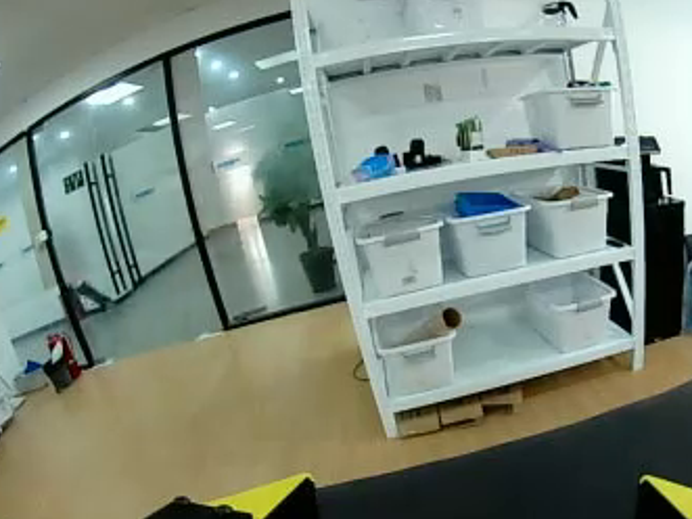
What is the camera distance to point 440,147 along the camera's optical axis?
1.859 metres

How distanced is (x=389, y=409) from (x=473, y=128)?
1.104m

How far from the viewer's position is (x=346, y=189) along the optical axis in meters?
1.462

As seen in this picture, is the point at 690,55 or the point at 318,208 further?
the point at 318,208

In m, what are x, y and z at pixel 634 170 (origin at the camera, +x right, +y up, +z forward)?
(1.049, 0.375, 1.378)

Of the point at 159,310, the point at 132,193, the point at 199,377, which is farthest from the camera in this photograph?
the point at 159,310

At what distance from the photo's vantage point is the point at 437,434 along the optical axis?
160.3cm

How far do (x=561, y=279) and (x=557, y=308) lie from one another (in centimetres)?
24.8

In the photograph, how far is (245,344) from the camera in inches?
119.28

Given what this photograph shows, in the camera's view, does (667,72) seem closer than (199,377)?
Yes

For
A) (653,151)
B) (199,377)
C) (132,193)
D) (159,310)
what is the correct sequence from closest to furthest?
(653,151), (199,377), (132,193), (159,310)

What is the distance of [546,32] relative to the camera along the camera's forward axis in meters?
1.299

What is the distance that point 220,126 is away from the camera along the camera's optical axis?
3.014 metres

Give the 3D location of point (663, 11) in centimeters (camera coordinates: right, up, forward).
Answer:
(152.4, 143.1, 162.9)

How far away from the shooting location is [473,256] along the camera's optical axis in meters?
1.491

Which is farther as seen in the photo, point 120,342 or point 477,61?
point 120,342

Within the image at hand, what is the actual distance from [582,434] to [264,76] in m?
3.019

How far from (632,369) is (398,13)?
6.154ft

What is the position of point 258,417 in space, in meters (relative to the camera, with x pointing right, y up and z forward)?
(-0.466, -0.750, 2.064)

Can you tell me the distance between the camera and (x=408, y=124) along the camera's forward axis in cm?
184.2

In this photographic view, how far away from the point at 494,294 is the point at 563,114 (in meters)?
0.949

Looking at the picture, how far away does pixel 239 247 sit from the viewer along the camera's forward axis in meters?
3.265

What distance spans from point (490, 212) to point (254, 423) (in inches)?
57.30
